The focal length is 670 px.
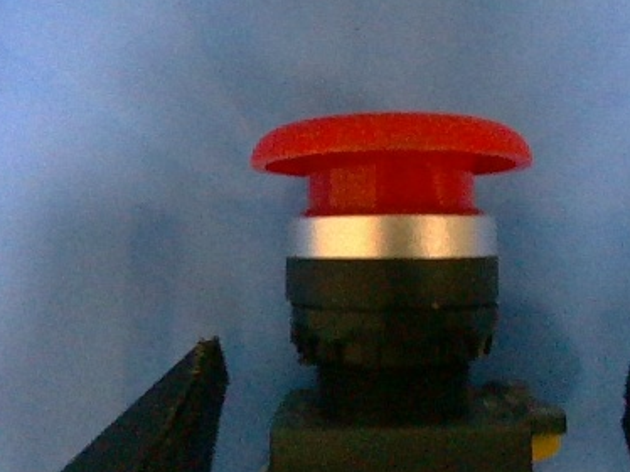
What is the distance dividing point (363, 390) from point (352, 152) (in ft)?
0.104

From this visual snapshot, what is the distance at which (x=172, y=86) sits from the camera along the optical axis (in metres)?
0.123

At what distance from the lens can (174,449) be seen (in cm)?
8.1

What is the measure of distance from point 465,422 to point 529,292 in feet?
0.120

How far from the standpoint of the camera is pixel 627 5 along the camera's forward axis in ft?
0.400

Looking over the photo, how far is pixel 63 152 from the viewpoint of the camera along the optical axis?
4.81 inches

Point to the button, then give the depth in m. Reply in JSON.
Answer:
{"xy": [391, 299], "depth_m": 0.089}

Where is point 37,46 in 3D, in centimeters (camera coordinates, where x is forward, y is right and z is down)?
(12.5, -5.1, -3.5)

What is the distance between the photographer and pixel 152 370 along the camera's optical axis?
11.7 cm

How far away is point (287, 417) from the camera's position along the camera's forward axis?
0.303 feet

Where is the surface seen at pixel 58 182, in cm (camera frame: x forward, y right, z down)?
(12.1, -4.5, -1.0)

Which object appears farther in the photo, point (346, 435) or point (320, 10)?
point (320, 10)

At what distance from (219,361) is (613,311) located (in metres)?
0.068

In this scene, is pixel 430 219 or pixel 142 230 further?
pixel 142 230

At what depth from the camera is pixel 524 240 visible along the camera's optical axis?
0.117m

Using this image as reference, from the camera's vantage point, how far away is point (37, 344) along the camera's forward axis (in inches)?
4.66

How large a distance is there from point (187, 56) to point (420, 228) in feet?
0.196
